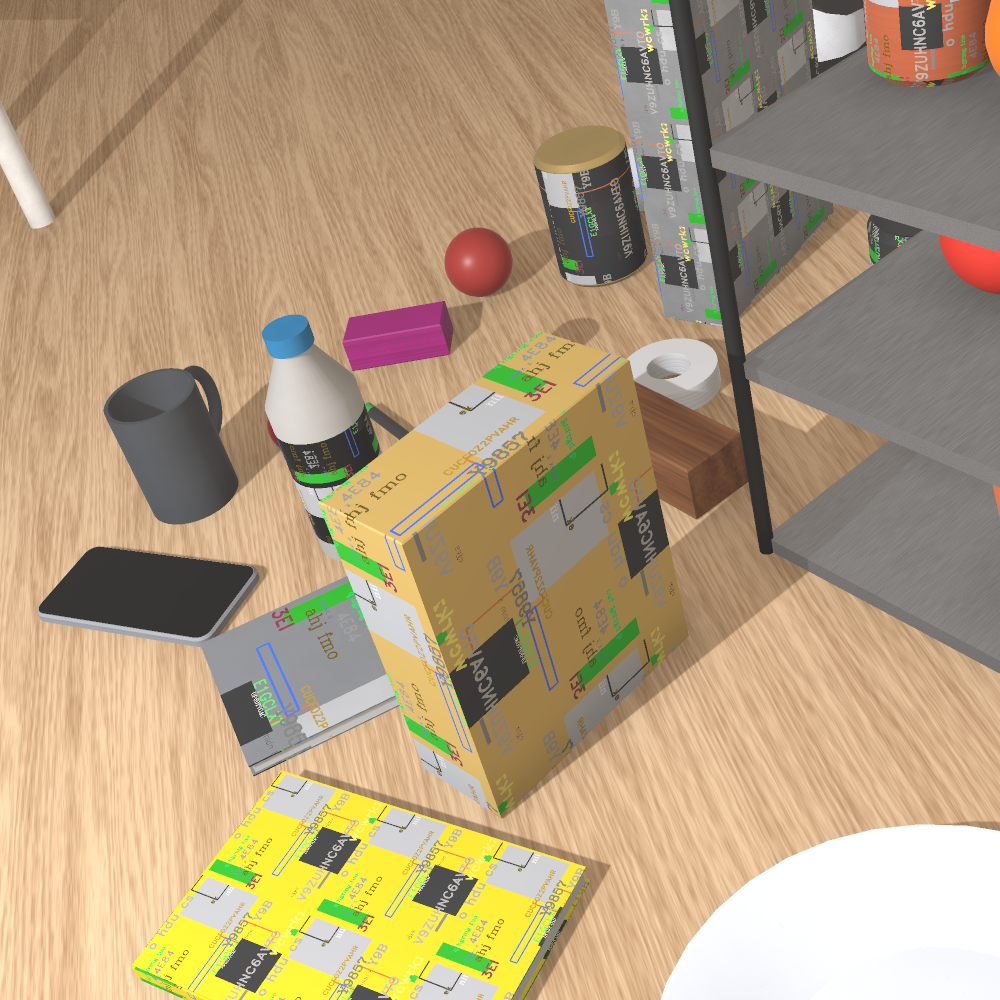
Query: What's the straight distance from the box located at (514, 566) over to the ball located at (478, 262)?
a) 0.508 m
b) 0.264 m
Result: a) 0.508 m
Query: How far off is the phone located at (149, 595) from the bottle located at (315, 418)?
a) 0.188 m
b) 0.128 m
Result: a) 0.188 m
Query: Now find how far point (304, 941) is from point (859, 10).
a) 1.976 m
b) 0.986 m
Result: b) 0.986 m
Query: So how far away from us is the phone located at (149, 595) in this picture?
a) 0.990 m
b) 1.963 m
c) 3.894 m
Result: a) 0.990 m
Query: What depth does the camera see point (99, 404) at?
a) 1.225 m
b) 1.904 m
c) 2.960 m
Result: a) 1.225 m
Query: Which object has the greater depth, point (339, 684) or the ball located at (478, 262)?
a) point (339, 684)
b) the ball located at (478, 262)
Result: b) the ball located at (478, 262)
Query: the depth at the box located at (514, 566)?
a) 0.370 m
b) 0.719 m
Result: b) 0.719 m
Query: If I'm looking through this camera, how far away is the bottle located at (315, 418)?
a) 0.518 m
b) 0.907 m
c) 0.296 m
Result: b) 0.907 m
